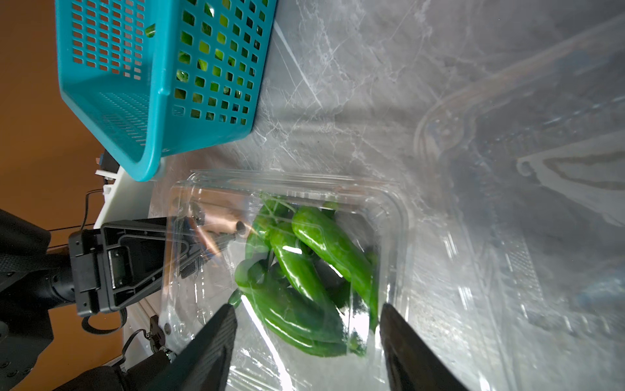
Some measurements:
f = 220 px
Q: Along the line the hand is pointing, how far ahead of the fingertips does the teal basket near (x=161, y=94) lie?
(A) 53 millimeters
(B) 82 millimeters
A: B
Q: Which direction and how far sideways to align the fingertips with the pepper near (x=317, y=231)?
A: right by 7 millimeters
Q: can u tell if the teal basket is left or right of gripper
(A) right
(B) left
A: B
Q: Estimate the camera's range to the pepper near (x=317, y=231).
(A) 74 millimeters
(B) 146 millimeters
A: B
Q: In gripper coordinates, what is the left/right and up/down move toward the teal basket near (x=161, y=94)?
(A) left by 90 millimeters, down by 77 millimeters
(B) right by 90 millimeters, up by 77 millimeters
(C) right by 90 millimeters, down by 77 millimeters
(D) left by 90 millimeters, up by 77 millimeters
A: D
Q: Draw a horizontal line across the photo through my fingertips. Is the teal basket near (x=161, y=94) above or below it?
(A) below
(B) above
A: B
